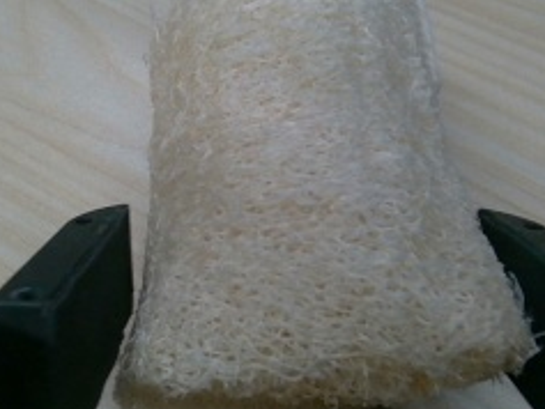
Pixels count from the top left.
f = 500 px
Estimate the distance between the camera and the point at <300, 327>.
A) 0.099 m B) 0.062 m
B

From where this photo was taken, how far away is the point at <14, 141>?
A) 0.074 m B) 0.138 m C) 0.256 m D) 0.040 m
B

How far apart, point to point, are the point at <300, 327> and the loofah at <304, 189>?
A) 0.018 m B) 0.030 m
A

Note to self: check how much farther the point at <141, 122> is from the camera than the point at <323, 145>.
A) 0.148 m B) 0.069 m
B

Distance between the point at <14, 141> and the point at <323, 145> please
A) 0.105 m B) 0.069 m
A

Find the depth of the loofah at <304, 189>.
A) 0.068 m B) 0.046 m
A

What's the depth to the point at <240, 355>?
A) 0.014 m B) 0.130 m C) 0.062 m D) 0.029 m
C

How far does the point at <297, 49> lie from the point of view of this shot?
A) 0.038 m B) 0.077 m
B

